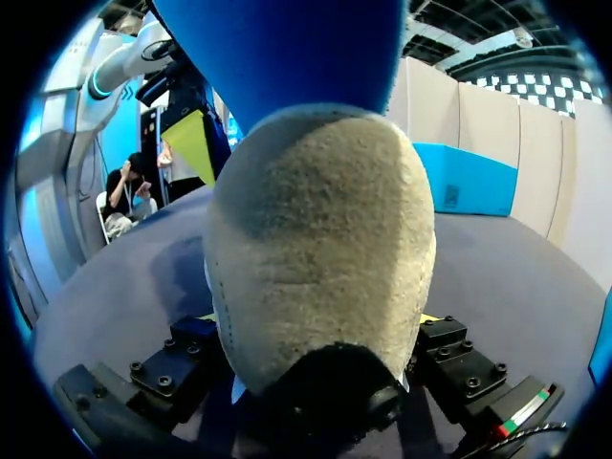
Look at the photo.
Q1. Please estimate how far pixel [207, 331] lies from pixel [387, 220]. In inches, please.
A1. Approximately 3.2 inches.

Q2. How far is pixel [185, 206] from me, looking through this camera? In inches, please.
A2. Estimated at 15.8 inches.

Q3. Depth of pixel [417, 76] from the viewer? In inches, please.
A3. About 50.6 inches from the camera.

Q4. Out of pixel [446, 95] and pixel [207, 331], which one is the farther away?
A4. It would be pixel [446, 95].

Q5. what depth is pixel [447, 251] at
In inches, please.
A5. It's roughly 8.8 inches from the lens.

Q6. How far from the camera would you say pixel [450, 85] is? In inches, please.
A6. Maybe 53.9 inches.

